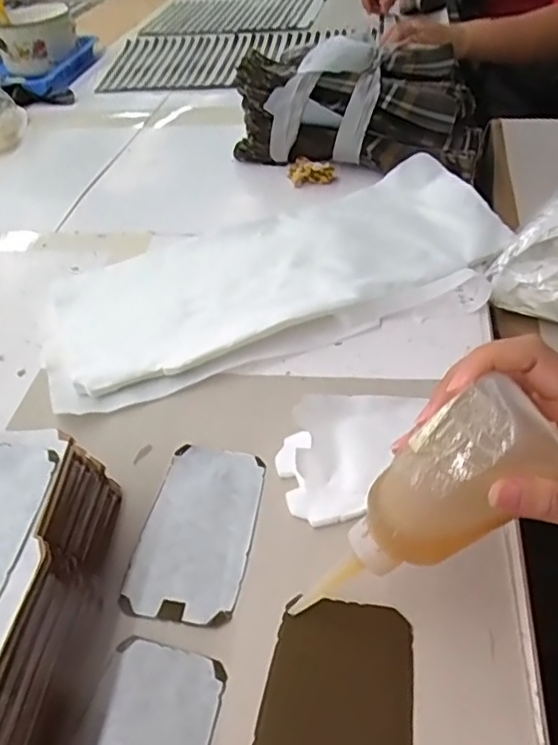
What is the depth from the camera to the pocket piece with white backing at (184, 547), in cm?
38.0
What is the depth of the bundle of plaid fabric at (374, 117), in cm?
71.0
